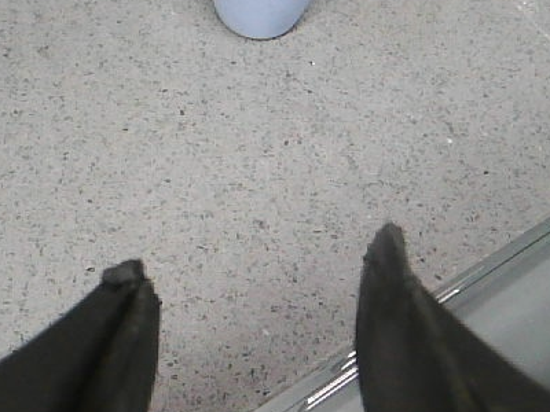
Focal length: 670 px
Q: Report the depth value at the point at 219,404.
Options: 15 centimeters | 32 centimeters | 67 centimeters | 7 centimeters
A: 32 centimeters
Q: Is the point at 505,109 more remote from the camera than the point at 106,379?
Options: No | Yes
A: Yes
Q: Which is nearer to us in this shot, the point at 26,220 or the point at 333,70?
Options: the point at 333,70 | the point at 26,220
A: the point at 26,220
